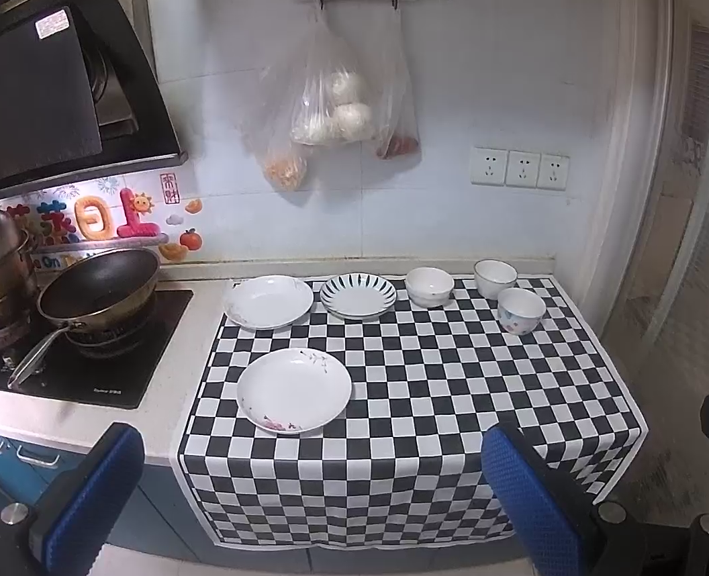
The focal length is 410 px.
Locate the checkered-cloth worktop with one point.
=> column 443, row 385
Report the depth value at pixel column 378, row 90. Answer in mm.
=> Roughly 698 millimeters from the viewpoint.
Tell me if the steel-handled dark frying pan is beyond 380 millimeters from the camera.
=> Yes.
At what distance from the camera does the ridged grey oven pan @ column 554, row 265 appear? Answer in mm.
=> I can't see the ridged grey oven pan here.
